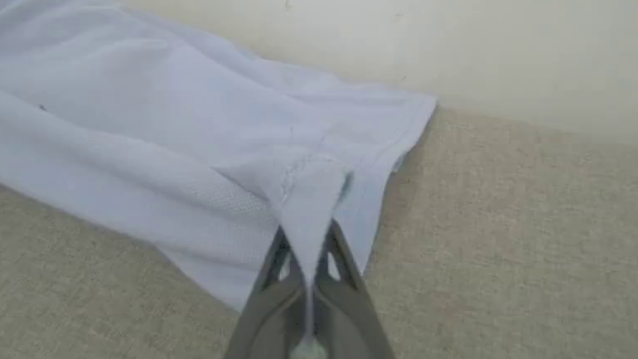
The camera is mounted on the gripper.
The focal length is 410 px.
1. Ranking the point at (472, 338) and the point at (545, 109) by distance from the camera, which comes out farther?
I'd go with the point at (545, 109).
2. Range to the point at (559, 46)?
Roughly 0.348 metres from the viewpoint.
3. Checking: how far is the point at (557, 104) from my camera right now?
0.392 metres from the camera.
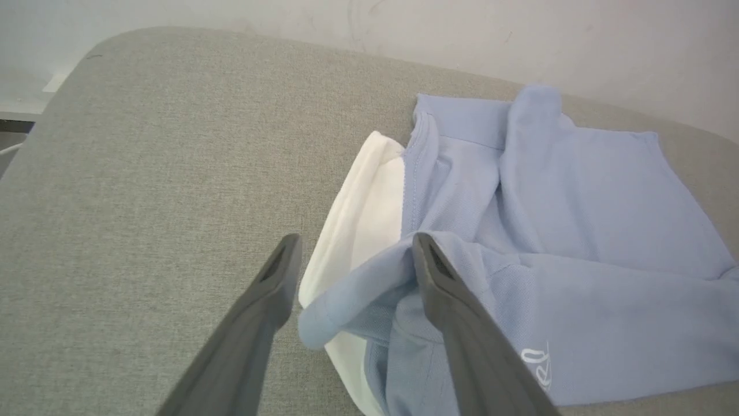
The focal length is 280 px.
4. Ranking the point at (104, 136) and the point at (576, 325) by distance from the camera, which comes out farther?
I'd go with the point at (104, 136).
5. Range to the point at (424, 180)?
Roughly 0.225 metres from the viewpoint.
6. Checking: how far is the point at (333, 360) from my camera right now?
0.165 metres from the camera.
